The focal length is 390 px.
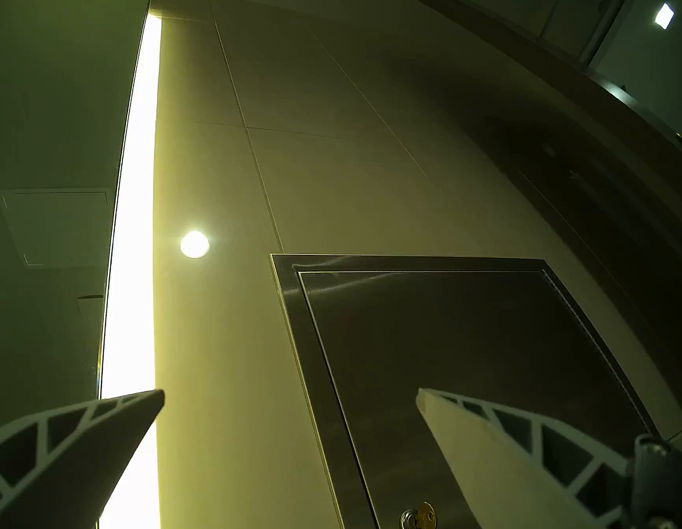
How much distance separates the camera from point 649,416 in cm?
43.8

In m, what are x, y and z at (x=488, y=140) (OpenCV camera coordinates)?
(0.348, -0.289, 0.917)

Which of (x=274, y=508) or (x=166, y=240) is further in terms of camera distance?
(x=166, y=240)

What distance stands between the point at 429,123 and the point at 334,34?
1.840 ft

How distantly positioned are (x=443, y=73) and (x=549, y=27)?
0.546 m

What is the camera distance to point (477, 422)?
3.37 inches

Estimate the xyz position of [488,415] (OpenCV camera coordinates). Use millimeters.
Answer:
(34, 34, 86)

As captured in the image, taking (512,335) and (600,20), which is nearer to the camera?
(512,335)

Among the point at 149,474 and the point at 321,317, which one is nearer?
the point at 149,474

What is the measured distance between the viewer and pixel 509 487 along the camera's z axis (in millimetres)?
72

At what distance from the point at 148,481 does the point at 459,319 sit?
34.9 centimetres

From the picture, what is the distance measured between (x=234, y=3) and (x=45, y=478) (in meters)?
1.413

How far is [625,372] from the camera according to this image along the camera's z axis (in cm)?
49.4

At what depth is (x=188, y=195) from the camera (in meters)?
0.443

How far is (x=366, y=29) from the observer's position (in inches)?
51.08

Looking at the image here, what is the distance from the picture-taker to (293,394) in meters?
0.310

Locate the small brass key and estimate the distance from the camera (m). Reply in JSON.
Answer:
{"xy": [425, 520], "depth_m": 0.268}

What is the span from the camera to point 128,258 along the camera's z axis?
0.346 meters
